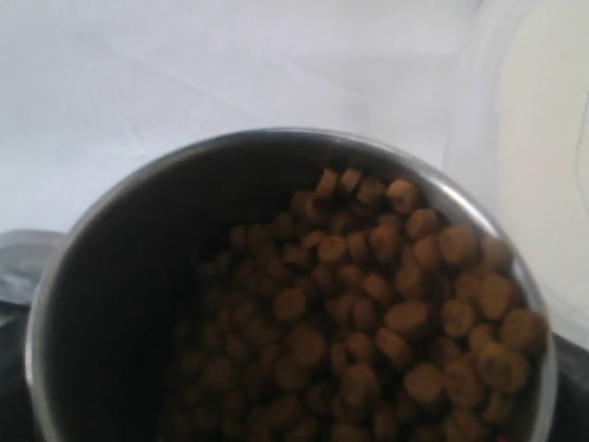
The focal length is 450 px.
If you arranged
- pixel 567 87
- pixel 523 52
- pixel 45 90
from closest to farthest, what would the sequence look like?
pixel 45 90, pixel 567 87, pixel 523 52

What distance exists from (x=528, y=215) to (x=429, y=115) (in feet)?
0.346

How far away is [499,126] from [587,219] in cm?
10.1

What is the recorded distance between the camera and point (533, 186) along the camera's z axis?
334mm

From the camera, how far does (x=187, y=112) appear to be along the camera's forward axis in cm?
28.7

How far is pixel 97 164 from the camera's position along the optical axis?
27.6 centimetres

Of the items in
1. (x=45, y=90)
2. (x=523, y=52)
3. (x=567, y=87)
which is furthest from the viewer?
(x=523, y=52)

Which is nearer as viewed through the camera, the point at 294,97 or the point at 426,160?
the point at 294,97

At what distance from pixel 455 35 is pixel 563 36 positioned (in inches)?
2.83

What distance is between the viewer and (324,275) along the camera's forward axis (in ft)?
0.316

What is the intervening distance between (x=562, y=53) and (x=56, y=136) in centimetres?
32.0

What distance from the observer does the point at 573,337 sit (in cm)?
31.0

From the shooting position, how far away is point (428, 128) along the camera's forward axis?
0.340m

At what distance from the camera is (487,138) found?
14.07 inches

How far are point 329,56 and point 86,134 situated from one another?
0.165m

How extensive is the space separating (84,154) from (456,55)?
0.880 feet

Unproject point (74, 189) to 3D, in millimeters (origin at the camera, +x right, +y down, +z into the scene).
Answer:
(-131, -7, 274)

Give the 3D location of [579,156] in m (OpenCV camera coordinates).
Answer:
(0.183, -0.028, 0.293)

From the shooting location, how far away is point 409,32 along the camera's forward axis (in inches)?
12.88

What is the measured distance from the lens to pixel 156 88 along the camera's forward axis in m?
0.281

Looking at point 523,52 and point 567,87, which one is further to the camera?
point 523,52

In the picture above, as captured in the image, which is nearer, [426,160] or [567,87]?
[567,87]

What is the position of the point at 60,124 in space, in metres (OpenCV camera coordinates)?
(-0.137, -0.044, 0.269)
